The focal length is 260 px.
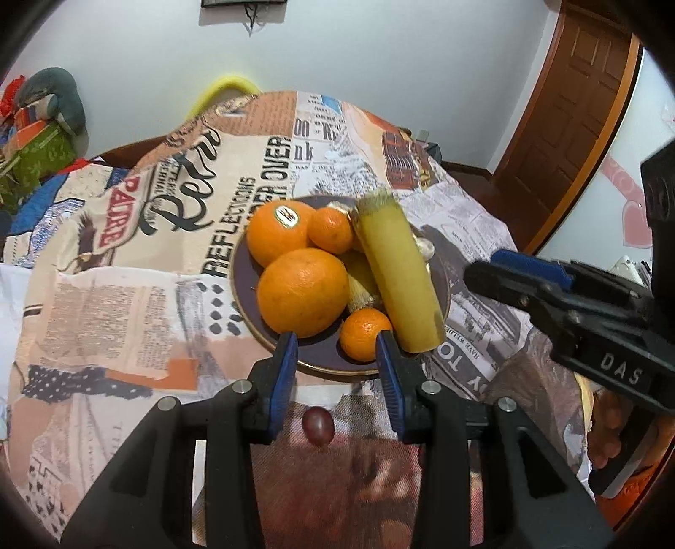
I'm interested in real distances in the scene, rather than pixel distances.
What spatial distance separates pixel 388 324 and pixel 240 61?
1.38m

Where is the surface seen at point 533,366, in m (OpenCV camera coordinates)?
(0.203, 0.098, 0.201)

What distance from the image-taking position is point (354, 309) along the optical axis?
0.18 m

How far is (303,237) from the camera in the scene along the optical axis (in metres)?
0.18

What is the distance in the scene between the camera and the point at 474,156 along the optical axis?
6.034 feet

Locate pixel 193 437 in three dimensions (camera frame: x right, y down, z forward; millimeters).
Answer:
(-46, 52, 60)

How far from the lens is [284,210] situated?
18.3cm

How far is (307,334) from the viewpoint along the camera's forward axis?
0.551 ft

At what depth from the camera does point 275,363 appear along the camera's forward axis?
92 millimetres

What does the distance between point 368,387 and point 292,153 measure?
1.248 feet

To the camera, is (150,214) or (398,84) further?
(398,84)

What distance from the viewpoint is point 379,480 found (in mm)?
123

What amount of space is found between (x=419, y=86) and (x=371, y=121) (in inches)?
45.56

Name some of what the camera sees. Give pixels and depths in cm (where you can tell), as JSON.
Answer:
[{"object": "wooden door", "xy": [573, 105]}, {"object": "dark round plate", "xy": [322, 360], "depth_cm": 16.6}, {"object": "dark grape", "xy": [317, 425], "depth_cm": 13.6}]

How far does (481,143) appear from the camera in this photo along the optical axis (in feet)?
5.71

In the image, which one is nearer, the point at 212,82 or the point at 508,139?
the point at 212,82

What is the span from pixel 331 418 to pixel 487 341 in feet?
0.53

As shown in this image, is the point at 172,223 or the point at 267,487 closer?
the point at 267,487
